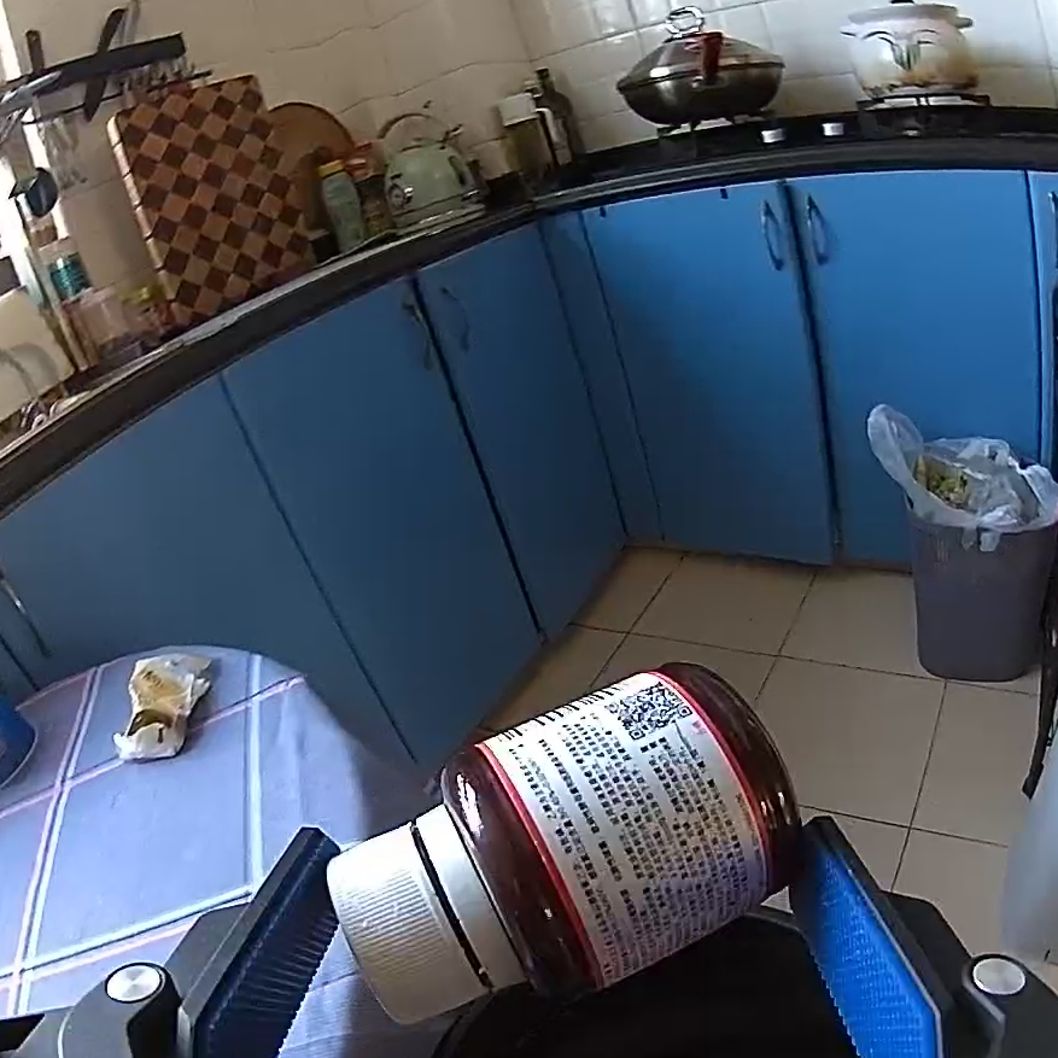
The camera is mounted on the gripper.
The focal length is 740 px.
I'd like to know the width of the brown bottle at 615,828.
Looks like 4.0 cm.
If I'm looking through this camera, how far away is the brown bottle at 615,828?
About 9.7 cm.
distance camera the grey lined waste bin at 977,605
96.7 cm.
